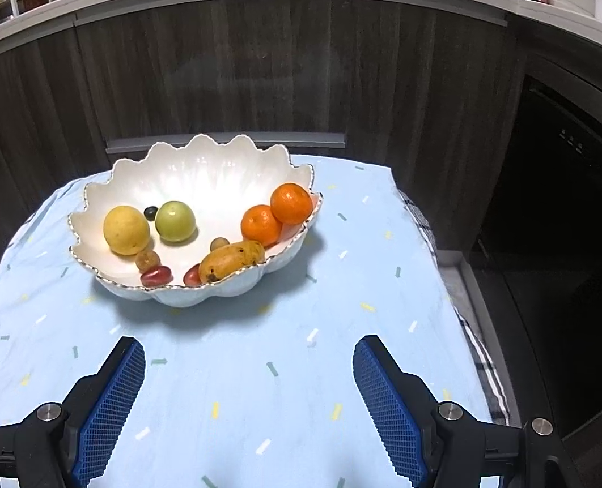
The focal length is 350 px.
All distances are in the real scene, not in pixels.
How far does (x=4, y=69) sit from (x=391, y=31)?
0.92 metres

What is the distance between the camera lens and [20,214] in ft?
2.76

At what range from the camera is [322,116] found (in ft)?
2.38

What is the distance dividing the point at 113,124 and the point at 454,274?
1.03 m

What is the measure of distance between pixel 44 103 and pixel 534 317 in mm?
1242

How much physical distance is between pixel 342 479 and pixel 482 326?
778 millimetres

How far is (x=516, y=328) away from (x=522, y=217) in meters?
0.25

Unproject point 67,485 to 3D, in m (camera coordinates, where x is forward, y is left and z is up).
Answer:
(0.046, 0.045, -0.050)

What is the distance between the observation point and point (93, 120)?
0.70 m

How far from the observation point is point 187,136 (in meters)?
0.75

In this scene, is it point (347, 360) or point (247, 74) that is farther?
point (247, 74)

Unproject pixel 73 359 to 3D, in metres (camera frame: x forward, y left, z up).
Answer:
(0.269, 0.213, -0.112)

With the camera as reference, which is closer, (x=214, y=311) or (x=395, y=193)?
(x=214, y=311)

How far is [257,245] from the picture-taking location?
34.4 centimetres

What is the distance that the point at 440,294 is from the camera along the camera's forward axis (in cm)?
34.0

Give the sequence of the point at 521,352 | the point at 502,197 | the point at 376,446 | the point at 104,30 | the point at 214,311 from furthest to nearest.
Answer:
1. the point at 502,197
2. the point at 521,352
3. the point at 104,30
4. the point at 214,311
5. the point at 376,446

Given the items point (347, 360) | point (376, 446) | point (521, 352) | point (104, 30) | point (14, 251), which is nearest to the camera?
point (376, 446)

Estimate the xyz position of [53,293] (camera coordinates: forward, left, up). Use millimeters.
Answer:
(324, 279, -57)

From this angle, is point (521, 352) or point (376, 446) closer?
point (376, 446)

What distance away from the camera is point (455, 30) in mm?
579

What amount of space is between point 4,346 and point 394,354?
0.40 meters

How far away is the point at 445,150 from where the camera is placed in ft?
2.53

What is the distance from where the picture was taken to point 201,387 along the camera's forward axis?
0.27 metres
